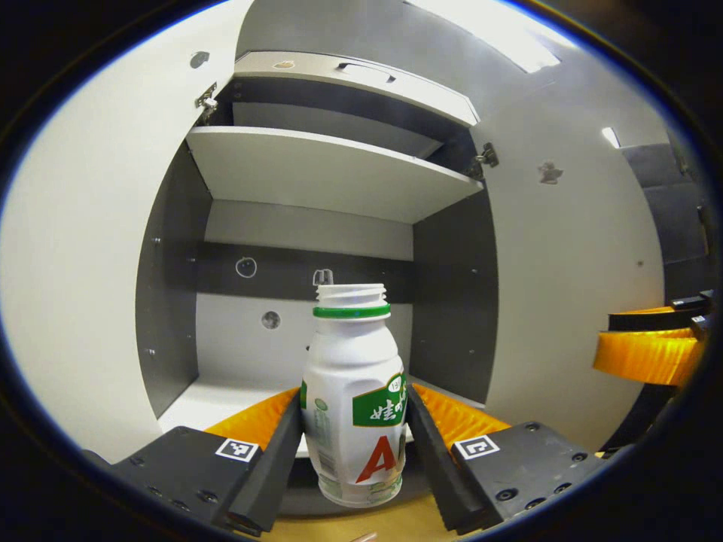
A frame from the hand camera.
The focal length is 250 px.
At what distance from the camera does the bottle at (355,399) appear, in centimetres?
9.4cm
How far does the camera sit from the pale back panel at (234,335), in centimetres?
42.6cm
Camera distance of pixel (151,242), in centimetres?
20.6cm
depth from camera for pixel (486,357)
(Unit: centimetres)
33.7cm
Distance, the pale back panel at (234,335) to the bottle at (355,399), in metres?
0.427m
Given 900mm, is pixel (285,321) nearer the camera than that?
yep
